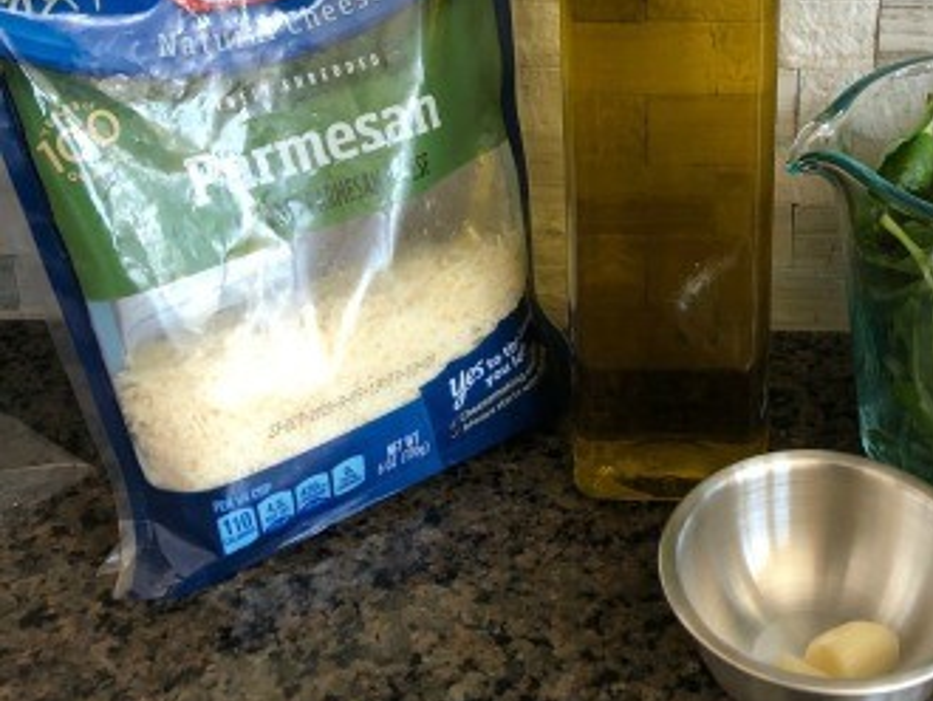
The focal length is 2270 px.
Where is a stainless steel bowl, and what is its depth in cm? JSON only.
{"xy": [824, 578], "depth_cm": 60.5}
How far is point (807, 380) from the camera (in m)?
0.697
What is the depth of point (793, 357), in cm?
70.8
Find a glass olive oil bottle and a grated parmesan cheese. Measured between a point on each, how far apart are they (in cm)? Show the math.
Glass olive oil bottle: pixel (671, 32), depth ≈ 62.0 cm
Grated parmesan cheese: pixel (312, 360), depth ≈ 62.0 cm
Difference across the image ≈ 13.3 cm
Depth difference = 62.0 - 62.0 = 0.0 cm
Distance = sqrt(difference across the image^2 + depth difference^2) = sqrt(13.3^2 + 0.0^2) = 13.3 cm
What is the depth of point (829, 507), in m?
0.610
